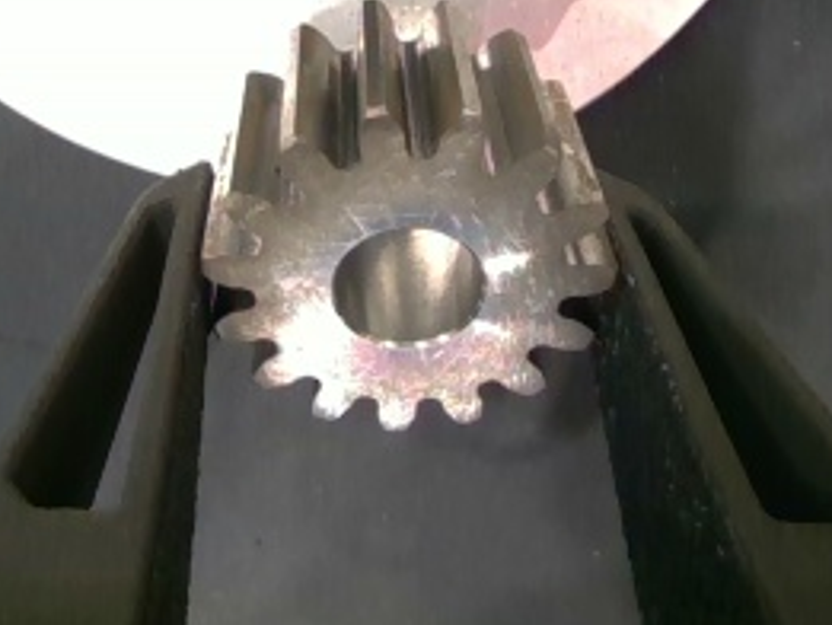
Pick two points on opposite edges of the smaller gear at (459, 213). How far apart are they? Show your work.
Physical size ≈ 3.9 cm
Edges: (211, 213), (607, 213)
Size in pixels = 607 − 211 = 396 px
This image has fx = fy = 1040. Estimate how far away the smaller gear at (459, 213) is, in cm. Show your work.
Distance from the camera = focal length × physical size ÷ size in pixels = 1040 × 3.9 ÷ 396 = 10.2 cm
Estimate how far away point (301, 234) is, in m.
0.102
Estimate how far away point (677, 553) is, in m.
0.088
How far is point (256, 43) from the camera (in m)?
0.152
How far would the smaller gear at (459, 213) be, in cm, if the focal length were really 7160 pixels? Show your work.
Distance from the camera = focal length × physical size ÷ size in pixels = 7160 × 3.9 ÷ 396 = 70.5 cm
